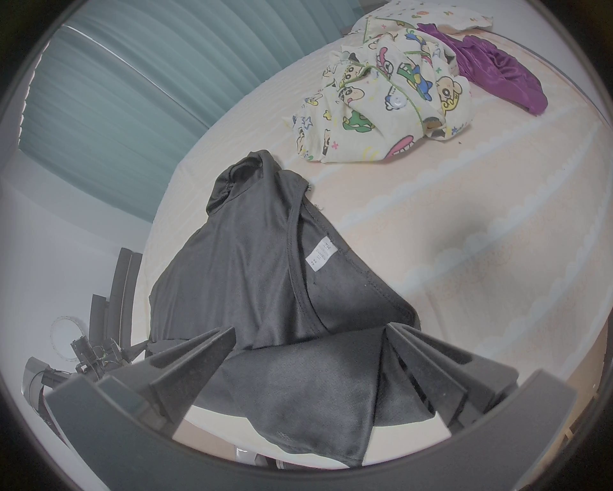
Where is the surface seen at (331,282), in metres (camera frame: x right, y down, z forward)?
(0.023, 0.033, 0.148)

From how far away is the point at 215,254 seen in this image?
0.809ft

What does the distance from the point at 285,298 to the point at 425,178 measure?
0.594ft

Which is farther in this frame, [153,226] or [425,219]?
[153,226]

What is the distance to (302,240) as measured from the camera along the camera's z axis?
0.177 m

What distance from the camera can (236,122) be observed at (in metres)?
0.554

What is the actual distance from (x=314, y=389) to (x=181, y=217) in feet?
1.826

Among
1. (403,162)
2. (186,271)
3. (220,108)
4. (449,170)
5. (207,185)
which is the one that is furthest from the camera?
(220,108)

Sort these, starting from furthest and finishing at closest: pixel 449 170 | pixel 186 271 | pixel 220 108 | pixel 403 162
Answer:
1. pixel 220 108
2. pixel 186 271
3. pixel 403 162
4. pixel 449 170

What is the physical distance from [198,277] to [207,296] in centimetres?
5.3

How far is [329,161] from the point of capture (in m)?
0.194

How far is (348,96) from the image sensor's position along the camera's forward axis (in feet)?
0.510

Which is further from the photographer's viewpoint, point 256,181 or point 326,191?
point 256,181

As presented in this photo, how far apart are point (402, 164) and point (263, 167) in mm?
182

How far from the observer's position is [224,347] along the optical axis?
0.075 metres

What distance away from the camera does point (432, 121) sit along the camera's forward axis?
117 millimetres

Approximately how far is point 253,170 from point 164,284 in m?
0.365

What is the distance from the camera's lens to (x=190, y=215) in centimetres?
39.1

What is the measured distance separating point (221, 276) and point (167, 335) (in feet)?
0.778

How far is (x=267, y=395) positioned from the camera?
11.2 centimetres

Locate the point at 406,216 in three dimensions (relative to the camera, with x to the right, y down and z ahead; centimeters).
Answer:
(9.1, -2.6, 13.5)

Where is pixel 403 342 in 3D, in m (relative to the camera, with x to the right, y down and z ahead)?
(0.050, 0.049, 0.070)

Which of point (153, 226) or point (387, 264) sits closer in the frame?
point (387, 264)
